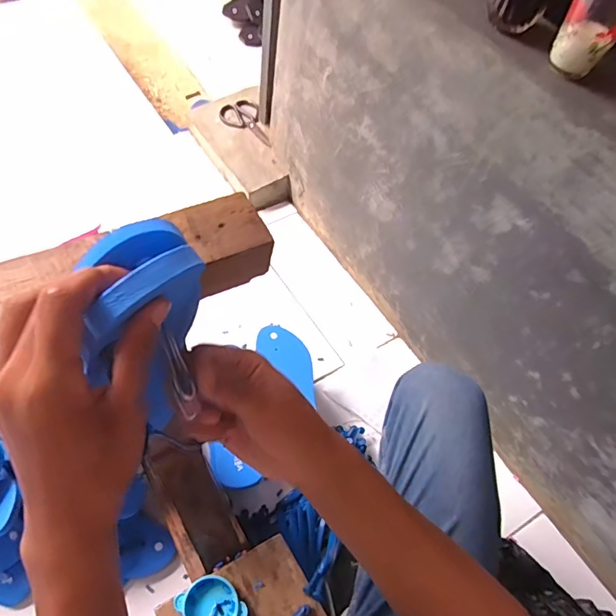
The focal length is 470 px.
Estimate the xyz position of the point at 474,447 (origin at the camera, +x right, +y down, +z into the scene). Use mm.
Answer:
(180, 153, 519)

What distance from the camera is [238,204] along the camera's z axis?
0.346 meters

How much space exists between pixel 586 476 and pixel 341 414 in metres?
0.379

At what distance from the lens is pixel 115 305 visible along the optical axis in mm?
215

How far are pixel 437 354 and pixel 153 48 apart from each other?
1.415m

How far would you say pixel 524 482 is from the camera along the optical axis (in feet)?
2.675

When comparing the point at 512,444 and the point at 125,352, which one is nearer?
the point at 125,352

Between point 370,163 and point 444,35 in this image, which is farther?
point 370,163

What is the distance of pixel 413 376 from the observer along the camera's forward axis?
57.6 cm

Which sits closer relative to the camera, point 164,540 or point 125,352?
point 125,352

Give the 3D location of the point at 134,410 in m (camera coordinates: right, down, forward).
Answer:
(-0.090, 0.053, 0.231)

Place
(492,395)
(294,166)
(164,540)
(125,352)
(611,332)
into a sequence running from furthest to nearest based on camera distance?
(294,166)
(492,395)
(164,540)
(611,332)
(125,352)

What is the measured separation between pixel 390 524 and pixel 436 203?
0.549m

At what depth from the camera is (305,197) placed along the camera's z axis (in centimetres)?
109.5

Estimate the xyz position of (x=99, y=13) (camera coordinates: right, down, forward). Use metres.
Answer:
(-0.723, -1.005, 1.634)

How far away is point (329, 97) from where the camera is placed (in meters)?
0.884

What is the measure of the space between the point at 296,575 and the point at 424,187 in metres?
0.608

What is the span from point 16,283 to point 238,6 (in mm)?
1517

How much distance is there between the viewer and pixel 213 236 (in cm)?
32.9

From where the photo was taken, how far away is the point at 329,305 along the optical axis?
994 mm

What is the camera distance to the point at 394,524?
33.5 cm

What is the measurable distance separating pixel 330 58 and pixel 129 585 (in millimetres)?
915

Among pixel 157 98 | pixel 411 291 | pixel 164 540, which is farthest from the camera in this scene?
pixel 157 98
